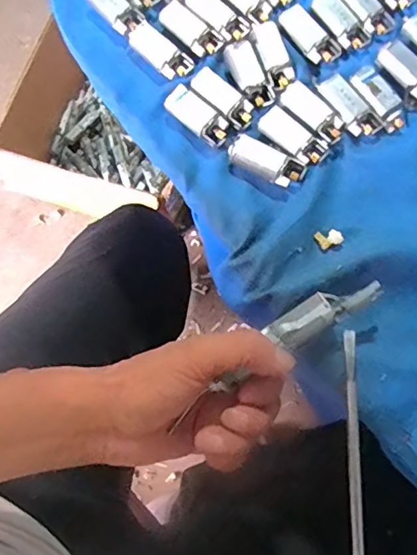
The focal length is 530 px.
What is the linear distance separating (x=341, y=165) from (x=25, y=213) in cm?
82.1

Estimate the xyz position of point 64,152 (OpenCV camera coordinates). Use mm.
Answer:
(-272, -237, 1012)

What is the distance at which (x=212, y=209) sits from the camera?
343 mm

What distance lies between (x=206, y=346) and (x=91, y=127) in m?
0.826

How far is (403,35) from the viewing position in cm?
35.8

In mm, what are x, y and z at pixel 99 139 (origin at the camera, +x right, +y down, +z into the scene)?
(-205, -262, 1010)

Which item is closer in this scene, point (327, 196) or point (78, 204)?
point (327, 196)

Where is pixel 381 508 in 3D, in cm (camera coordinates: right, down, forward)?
(17.6, 23.4, 53.8)

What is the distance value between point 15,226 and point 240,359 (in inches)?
33.81

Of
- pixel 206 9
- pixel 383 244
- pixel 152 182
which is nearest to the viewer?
pixel 383 244

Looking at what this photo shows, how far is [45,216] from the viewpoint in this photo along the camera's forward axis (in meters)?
1.029

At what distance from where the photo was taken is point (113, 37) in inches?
14.62

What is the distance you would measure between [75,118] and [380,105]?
31.23 inches

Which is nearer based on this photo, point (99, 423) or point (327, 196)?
point (99, 423)

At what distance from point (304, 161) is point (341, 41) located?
93 millimetres

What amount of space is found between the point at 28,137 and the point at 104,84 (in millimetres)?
633

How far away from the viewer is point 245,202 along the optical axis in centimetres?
34.2

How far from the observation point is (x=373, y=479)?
1.794 ft

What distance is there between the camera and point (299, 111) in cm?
34.3

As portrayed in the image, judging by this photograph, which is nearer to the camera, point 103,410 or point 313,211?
point 103,410

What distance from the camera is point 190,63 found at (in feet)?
1.187

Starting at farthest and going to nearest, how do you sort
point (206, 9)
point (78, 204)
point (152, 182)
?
1. point (152, 182)
2. point (78, 204)
3. point (206, 9)

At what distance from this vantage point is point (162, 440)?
1.037ft
